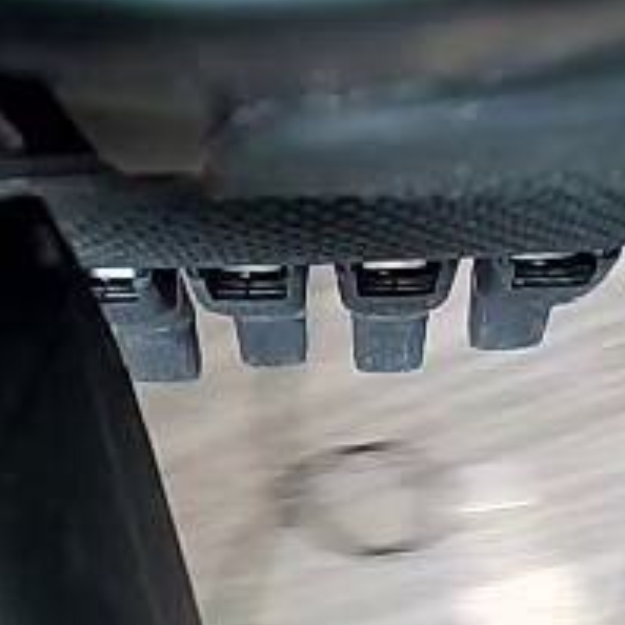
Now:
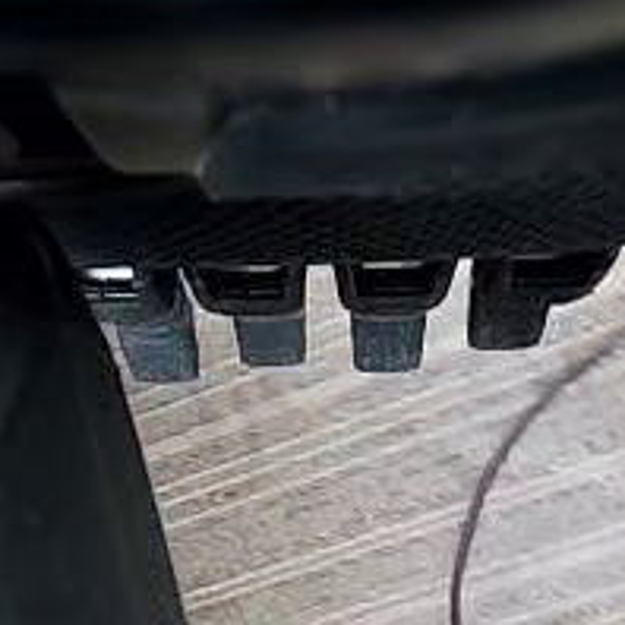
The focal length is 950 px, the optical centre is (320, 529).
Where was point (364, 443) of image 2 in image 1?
hidden
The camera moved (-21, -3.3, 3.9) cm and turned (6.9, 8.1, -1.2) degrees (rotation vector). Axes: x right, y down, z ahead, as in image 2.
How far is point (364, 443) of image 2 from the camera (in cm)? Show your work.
Same point in image 1: hidden, so can't triangulate
Depth ≈ 64.8 cm
